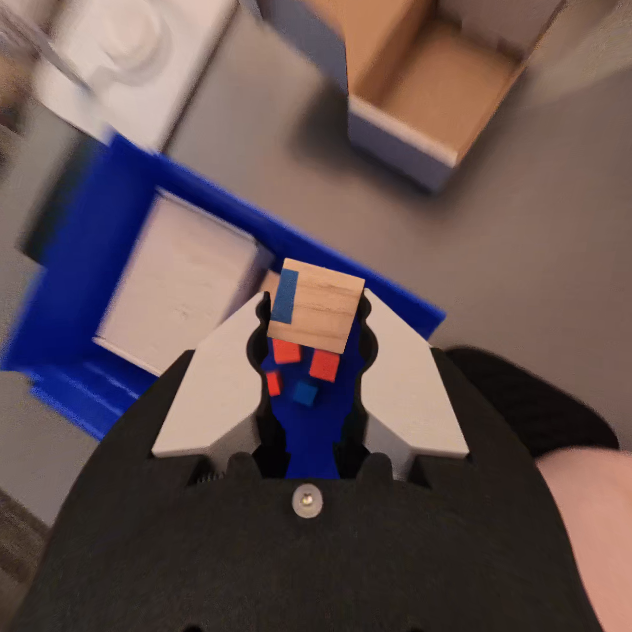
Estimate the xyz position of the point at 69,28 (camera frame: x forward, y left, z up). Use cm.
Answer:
(30.3, 28.2, 32.9)

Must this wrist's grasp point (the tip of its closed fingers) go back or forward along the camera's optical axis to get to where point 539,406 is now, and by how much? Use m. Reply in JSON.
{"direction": "forward", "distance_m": 0.093}

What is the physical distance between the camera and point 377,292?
201 millimetres

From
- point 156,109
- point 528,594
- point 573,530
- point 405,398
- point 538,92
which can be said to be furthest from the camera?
point 156,109

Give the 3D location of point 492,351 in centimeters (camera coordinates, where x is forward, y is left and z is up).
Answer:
(26.7, -17.8, -3.6)

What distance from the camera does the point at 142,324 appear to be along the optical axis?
0.817 ft

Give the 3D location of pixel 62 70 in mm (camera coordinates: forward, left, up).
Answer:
(278, 265, 257)

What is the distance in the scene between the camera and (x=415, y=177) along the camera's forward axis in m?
0.262

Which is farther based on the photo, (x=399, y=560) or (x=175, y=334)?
(x=175, y=334)

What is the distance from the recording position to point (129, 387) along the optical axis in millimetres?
261

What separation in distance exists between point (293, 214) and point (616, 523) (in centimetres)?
37.8

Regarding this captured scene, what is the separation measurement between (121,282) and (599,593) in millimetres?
450

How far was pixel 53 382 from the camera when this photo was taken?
22.5 centimetres

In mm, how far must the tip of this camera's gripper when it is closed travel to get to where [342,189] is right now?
178

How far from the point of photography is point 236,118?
0.292 meters

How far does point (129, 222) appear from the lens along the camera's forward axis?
0.812 ft

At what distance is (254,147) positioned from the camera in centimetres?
29.1

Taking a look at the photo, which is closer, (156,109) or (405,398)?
(405,398)

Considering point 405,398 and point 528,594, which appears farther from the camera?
point 405,398

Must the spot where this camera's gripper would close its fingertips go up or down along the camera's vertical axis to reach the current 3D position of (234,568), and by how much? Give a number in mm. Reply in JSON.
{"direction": "down", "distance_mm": 55}

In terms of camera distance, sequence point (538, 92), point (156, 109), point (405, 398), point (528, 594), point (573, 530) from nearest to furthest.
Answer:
1. point (528, 594)
2. point (405, 398)
3. point (573, 530)
4. point (538, 92)
5. point (156, 109)

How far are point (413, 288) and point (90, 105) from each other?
42.1 cm

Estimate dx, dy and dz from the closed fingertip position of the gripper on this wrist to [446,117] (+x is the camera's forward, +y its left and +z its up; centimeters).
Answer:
(11.4, -13.2, 18.6)

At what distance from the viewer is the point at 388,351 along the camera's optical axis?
0.299 feet

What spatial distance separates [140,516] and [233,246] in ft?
0.711

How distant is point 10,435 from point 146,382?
22.8 centimetres

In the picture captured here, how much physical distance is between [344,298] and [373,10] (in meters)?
0.260
